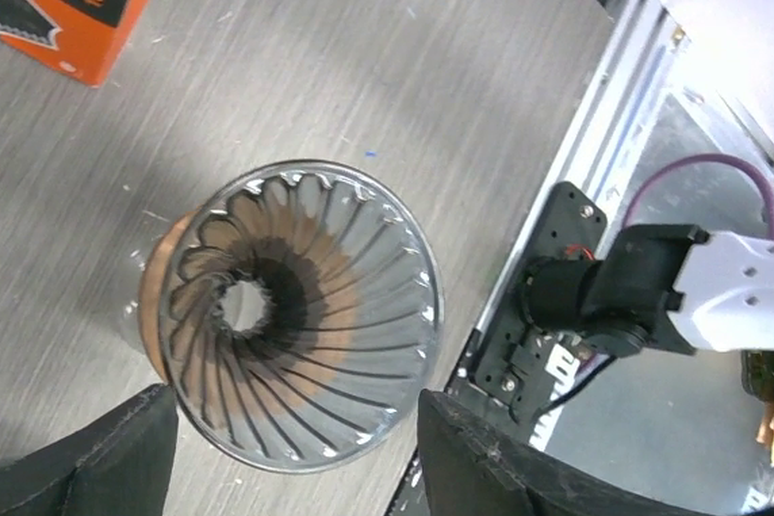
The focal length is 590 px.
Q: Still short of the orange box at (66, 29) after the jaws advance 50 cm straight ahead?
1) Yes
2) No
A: 2
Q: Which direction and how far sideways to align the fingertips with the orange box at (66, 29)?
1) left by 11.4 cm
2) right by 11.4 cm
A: 1
